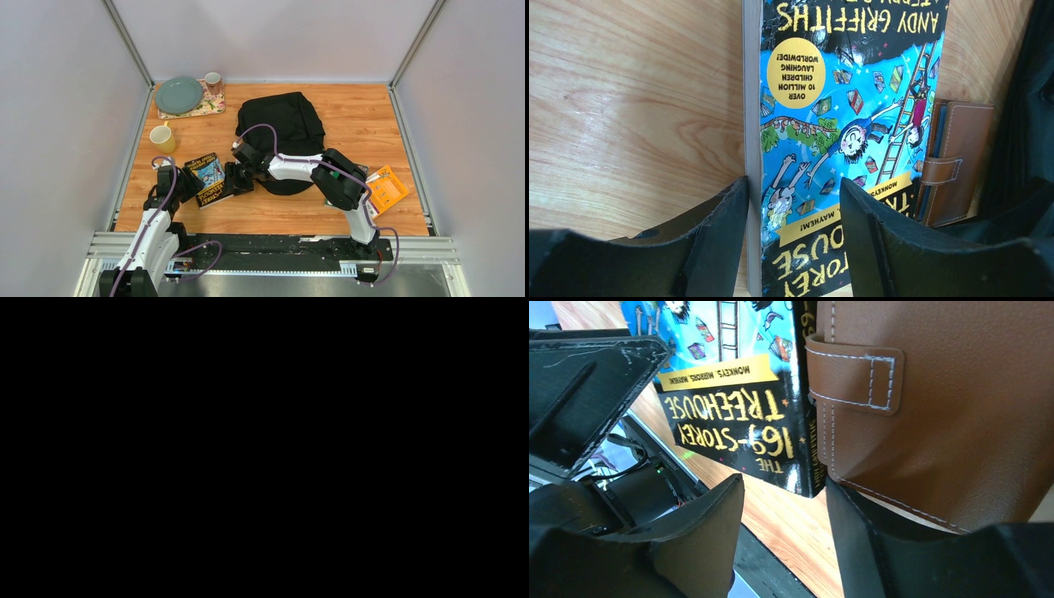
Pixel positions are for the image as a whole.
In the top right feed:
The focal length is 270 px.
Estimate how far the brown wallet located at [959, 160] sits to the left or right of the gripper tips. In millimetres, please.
Just about 134 mm right.
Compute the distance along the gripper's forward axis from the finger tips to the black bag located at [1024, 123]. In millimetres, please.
Approximately 80 mm.
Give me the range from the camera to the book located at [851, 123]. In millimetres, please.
It's 148 mm away.
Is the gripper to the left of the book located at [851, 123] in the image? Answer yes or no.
Yes
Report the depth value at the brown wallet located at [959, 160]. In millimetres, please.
Roughly 216 mm from the viewpoint.
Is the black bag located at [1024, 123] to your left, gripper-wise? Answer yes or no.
No
